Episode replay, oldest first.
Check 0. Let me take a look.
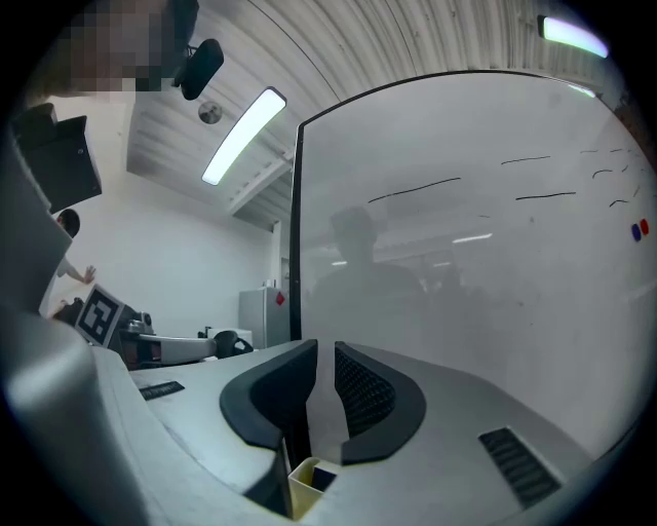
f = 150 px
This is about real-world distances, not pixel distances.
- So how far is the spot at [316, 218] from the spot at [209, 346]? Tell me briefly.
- That's roughly 24 centimeters.
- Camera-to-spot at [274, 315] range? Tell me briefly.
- Looks like 199 centimeters.
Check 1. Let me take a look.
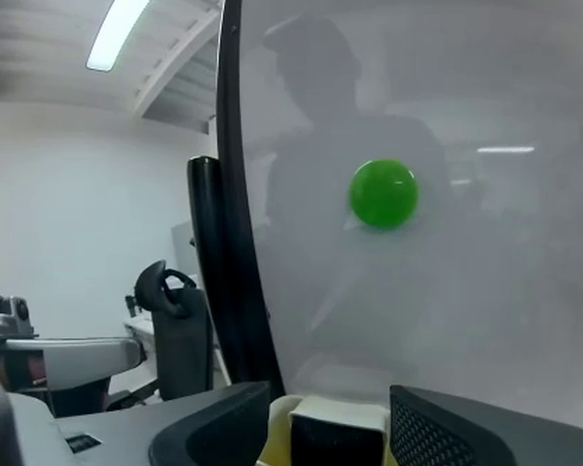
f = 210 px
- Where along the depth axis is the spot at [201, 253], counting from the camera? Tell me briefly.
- Around 13 centimeters.
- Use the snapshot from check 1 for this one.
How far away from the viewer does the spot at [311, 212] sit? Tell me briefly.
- I'd estimate 11 centimeters.
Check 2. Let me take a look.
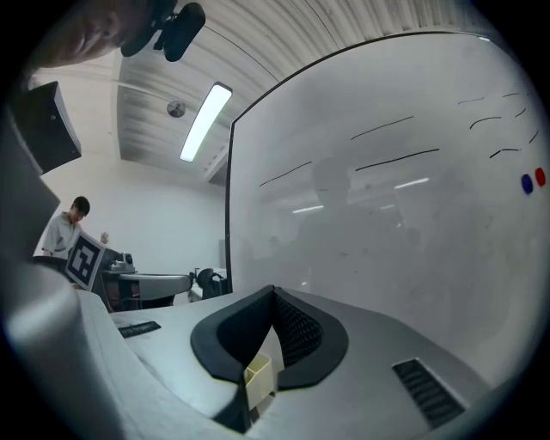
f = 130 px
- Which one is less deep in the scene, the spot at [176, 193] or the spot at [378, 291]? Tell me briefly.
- the spot at [378, 291]
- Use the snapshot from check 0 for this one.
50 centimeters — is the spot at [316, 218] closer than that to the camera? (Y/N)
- Y.
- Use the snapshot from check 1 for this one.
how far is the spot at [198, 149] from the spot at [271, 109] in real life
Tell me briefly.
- Roughly 296 centimeters.
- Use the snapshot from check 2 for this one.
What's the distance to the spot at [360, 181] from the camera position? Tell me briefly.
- Roughly 17 centimeters.
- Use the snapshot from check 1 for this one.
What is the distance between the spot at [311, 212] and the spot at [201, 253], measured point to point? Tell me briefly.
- About 8 centimeters.
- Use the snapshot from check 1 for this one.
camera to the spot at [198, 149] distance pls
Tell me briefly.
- The spot at [198, 149] sits about 265 centimeters away.
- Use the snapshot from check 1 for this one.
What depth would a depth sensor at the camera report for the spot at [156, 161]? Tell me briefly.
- I'd say 223 centimeters.
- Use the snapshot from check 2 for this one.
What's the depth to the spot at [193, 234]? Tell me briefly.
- Close to 222 centimeters.
